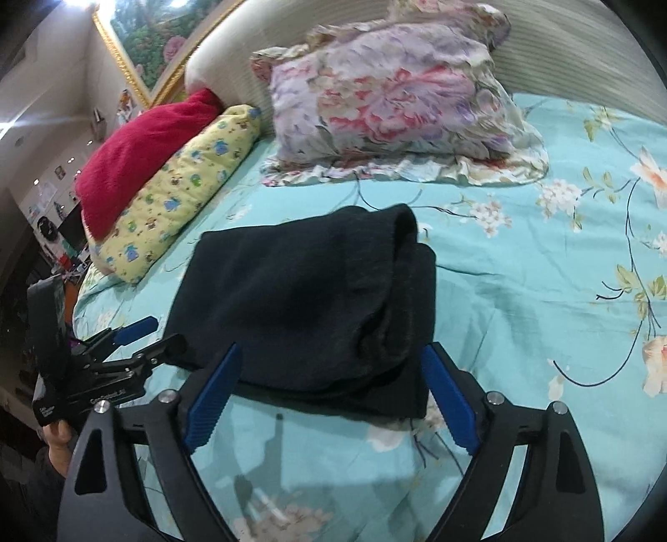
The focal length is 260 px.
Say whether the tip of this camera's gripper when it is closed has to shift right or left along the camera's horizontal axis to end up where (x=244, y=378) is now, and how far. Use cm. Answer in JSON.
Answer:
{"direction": "left", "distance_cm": 6.4}

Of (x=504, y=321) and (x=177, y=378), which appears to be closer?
(x=504, y=321)

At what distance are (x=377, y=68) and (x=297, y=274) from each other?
0.286 m

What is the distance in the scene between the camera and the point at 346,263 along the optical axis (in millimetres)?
143

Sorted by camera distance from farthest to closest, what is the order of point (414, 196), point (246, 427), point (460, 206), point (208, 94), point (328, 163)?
point (208, 94), point (328, 163), point (414, 196), point (460, 206), point (246, 427)

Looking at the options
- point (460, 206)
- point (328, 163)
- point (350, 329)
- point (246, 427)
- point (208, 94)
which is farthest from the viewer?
point (208, 94)

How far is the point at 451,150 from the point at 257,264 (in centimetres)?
25.5

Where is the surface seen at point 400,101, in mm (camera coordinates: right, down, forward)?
(84, -208, 251)

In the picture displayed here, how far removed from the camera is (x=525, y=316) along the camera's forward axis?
0.144 m

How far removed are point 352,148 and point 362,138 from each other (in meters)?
0.027

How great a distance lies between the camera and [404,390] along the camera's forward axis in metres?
0.130

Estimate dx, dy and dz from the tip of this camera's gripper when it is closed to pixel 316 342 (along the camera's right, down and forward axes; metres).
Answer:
(-0.010, 0.003, 0.015)

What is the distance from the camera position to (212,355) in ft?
0.620

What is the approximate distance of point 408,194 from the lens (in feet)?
0.894

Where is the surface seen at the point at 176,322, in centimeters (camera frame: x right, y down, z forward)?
(-15.7, 4.9, 22.3)

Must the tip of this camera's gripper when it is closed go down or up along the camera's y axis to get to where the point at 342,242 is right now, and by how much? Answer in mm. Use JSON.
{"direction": "up", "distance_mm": 55}

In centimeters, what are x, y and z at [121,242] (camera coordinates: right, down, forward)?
(-44.9, -6.8, 41.1)

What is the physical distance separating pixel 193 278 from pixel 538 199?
0.365 meters

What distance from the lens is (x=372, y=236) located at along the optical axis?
0.139 metres

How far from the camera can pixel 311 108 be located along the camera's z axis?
0.323m

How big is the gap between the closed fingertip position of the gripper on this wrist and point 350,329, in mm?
13

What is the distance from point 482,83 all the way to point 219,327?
1.239 ft

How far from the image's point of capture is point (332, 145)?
33.8 centimetres

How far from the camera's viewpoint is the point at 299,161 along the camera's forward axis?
1.303 ft

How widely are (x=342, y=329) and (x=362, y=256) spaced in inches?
1.59

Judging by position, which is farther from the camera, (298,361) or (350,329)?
(298,361)

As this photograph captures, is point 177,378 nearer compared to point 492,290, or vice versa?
point 492,290
